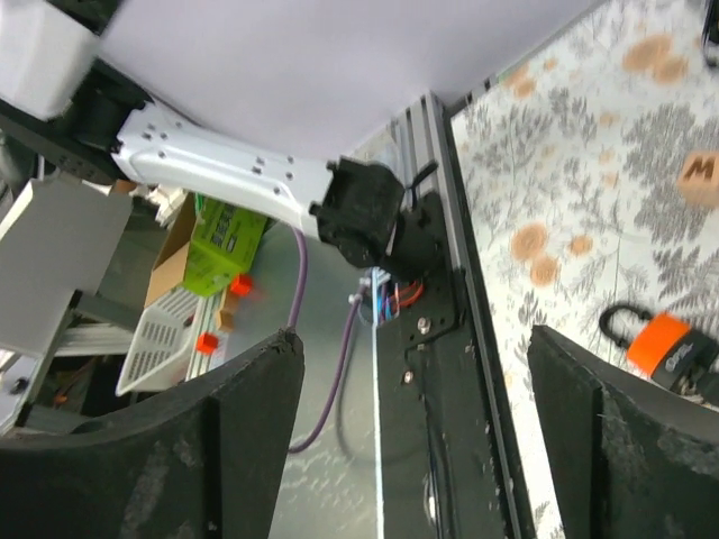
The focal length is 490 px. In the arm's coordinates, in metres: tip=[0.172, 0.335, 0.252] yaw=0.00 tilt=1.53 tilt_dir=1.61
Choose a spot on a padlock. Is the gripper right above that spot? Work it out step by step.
Padlock: pixel (673, 353)
Where the gripper would land: (676, 483)
Error right in the picture: about 0.028 m
Error up in the picture: about 0.070 m
Picture right, in the arm's axes = (cos(yaw), sin(yaw)) = (cos(0.00), sin(0.00)) = (1.000, 0.000)
Picture up, in the arm's axes = (-sin(yaw), cos(yaw)) = (0.000, 1.000)
Move = error right * picture right + error up * picture up = 0.028 * (1.000, 0.000) + 0.070 * (0.000, 1.000) = (0.028, 0.070) m
Goal = tip + move = (0.172, 0.335) + (0.028, 0.070) = (0.200, 0.405) m
Length of the move = sqrt(0.028^2 + 0.070^2) = 0.075 m
Lined up (within 0.02 m)? 0.075 >= 0.02, so no
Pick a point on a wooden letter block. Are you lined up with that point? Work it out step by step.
Wooden letter block: pixel (709, 179)
Where the gripper would land: (676, 483)
Error right in the picture: about 0.089 m
Error up in the picture: about 0.183 m
Picture right, in the arm's axes = (cos(yaw), sin(yaw)) = (cos(0.00), sin(0.00)) = (1.000, 0.000)
Picture up, in the arm's axes = (-sin(yaw), cos(yaw)) = (0.000, 1.000)
Move = error right * picture right + error up * picture up = 0.089 * (1.000, 0.000) + 0.183 * (0.000, 1.000) = (0.089, 0.183) m
Goal = tip + move = (0.172, 0.335) + (0.089, 0.183) = (0.261, 0.518) m
Length of the move = sqrt(0.089^2 + 0.183^2) = 0.203 m
Lined up (within 0.02 m)? 0.203 >= 0.02, so no
